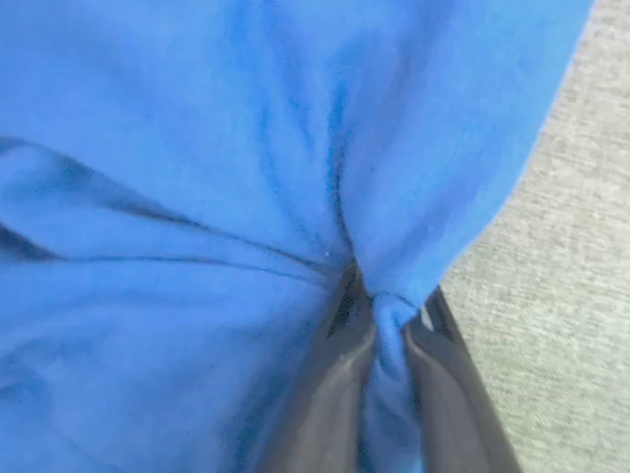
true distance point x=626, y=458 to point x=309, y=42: 11.9 centimetres.
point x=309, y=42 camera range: 9.8 centimetres.
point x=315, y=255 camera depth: 10.2 centimetres.
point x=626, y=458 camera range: 9.9 centimetres.
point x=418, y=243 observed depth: 8.9 centimetres.
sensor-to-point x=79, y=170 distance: 11.0 centimetres.
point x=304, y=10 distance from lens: 9.9 centimetres.
